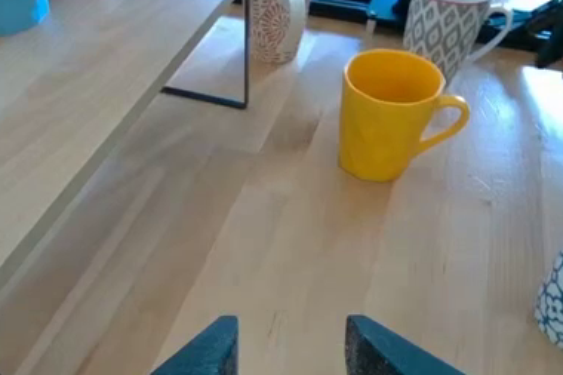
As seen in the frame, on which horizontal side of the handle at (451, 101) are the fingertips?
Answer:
left
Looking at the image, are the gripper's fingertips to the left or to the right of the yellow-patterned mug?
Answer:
left
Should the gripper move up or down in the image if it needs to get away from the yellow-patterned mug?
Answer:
down
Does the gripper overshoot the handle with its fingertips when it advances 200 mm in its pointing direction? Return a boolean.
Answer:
false
